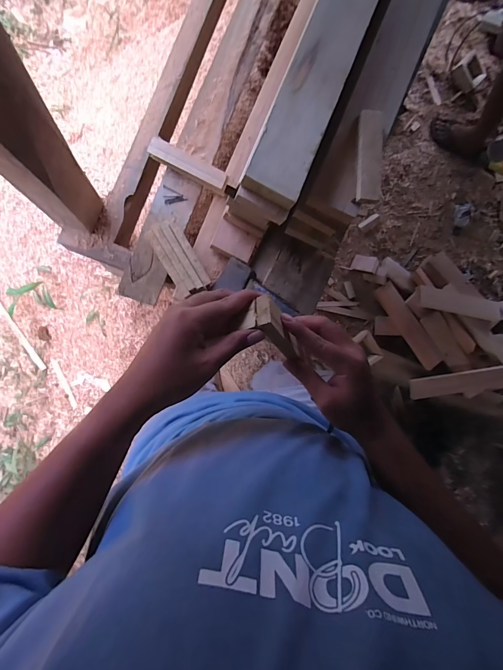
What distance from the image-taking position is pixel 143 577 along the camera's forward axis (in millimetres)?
201

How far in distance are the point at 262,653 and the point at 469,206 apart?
5.844ft

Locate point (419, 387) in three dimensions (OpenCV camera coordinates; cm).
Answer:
(69.9, 21.8, 139.9)

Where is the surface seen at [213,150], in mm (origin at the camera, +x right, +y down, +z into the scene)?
(-76, -363, 662)

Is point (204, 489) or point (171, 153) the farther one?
point (171, 153)

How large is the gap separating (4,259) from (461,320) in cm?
200.9

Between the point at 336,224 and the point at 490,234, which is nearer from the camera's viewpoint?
the point at 336,224

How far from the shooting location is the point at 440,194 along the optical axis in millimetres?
1459

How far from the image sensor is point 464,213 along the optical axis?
58.52 inches

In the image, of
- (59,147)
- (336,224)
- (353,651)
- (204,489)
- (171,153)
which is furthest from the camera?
(171,153)

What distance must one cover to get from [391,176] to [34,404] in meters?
1.837

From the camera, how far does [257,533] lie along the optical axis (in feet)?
0.784

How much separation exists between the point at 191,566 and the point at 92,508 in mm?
192

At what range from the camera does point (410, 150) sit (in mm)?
1440

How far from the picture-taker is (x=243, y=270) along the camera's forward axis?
0.640 meters

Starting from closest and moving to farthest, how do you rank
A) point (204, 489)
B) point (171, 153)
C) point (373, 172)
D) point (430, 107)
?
point (204, 489), point (373, 172), point (171, 153), point (430, 107)

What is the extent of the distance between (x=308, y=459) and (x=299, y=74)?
0.494 m

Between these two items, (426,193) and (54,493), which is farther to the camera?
(426,193)

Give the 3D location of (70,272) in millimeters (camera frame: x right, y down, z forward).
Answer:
(-731, -252, 1355)

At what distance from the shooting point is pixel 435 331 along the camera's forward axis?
4.457ft

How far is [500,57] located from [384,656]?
2.117 meters

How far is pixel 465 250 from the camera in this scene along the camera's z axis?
1497mm

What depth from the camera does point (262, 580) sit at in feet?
0.681
